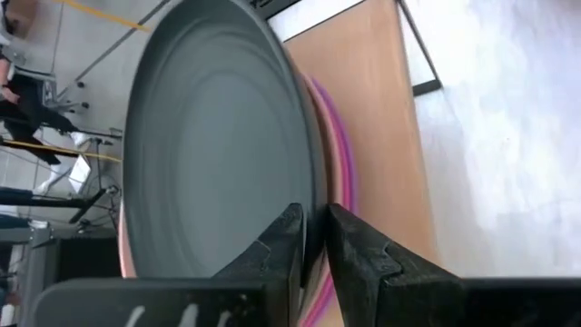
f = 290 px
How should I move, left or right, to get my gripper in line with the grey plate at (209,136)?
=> left
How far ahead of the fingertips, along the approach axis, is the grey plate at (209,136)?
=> 7.6 centimeters
